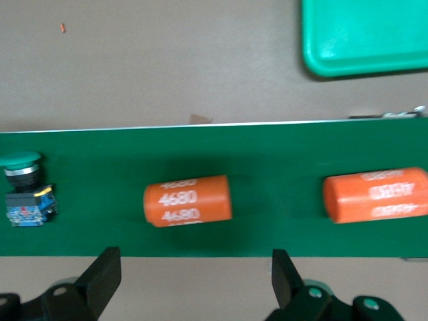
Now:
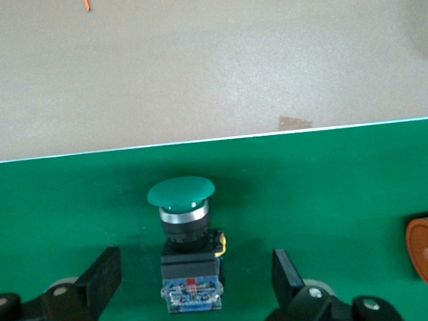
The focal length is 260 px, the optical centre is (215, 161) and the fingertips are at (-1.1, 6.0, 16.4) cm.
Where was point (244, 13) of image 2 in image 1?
[168, 42]
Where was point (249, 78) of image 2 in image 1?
[169, 86]
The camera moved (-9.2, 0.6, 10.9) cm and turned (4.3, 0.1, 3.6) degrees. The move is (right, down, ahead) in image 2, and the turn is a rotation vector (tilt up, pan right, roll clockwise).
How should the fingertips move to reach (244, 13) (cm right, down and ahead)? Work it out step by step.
Match in image 1: (168, 42)
Lens distortion: small
Corrected for the turn = (168, 42) rotated by (-4.3, -0.1, -3.6) degrees = (162, 68)
Disparity in x = 162 - 244 = -82 px
Pixels from centre = 162 - 215 = -53 px
Depth = (focal length × move right - pixels from centre × move ahead) / disparity = (260 × (-9.2) - (-53) × 10.9) / (-82) = (-2392 - (-577.7)) / (-82) = -1814.3 / (-82) = 22.1 cm
Right of the camera = (x - centre x) × depth / focal length = (244 - 215) × 22.1 / 260 = 2.5 cm
Down from the camera = (y - centre y) × depth / focal length = (13 - 161) × 22.1 / 260 = -12.6 cm
From the fingertips = (right, down, depth) - fingertips = (2.5, -12.6, 22.1) - (-1.1, 6.0, 16.4) = (3.6, -18.6, 5.7) cm
Between the fingers? no
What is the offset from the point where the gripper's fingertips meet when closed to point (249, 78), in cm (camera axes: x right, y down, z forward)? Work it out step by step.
Match in image 1: (169, 86)
Lens distortion: small
Corrected for the turn = (169, 86) rotated by (-4.3, -0.1, -3.6) degrees = (165, 110)
Disparity in x = 165 - 249 = -84 px
Pixels from centre = 165 - 215 = -50 px
Depth = (focal length × move right - pixels from centre × move ahead) / disparity = (260 × (-9.2) - (-50) × 10.9) / (-84) = (-2392 - (-545)) / (-84) = -1847 / (-84) = 22.0 cm
Right of the camera = (x - centre x) × depth / focal length = (249 - 215) × 22.0 / 260 = 2.9 cm
Down from the camera = (y - centre y) × depth / focal length = (78 - 161) × 22.0 / 260 = -7.0 cm
From the fingertips = (right, down, depth) - fingertips = (2.9, -7.0, 22.0) - (-1.1, 6.0, 16.4) = (4.0, -13.0, 5.6) cm
Between the fingers? no
